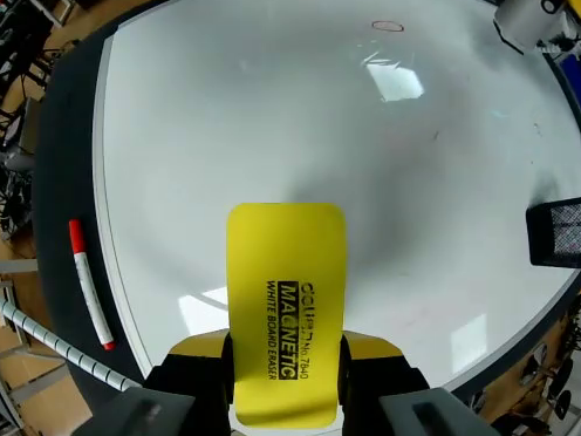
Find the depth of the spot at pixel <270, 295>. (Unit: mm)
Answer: 90 millimetres
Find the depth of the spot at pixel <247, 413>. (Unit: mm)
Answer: 83 millimetres
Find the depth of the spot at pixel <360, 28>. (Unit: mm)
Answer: 218 millimetres
